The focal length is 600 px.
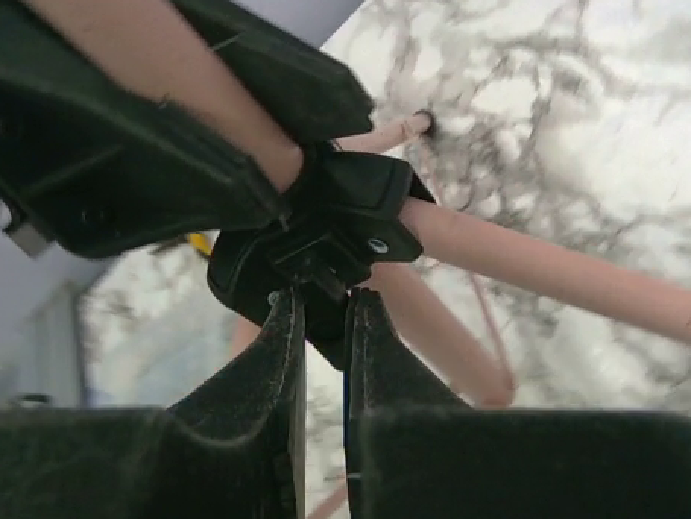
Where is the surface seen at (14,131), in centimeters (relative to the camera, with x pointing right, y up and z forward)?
(-8.2, 3.2, 14.8)

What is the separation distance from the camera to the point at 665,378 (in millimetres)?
285

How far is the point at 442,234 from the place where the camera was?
14.1cm

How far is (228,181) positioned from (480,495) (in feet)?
0.301

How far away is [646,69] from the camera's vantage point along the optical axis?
37.1 cm

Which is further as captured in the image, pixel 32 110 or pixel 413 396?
pixel 32 110

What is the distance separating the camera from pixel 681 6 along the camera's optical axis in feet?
1.231

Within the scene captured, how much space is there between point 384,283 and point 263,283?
4.4cm

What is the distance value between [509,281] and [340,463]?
26.4 centimetres

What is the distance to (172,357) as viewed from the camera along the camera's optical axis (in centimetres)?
47.5

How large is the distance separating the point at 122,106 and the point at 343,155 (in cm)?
5.2

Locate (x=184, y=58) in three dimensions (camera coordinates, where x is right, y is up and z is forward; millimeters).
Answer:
(-33, 41, 120)

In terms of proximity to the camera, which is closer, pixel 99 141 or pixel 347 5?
pixel 99 141

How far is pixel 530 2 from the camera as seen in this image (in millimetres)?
465

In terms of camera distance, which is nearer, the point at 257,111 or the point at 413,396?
the point at 413,396

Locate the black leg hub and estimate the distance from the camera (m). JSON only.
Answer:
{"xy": [330, 237], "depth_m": 0.142}

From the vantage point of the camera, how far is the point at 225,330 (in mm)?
458

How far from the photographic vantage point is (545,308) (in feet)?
1.115
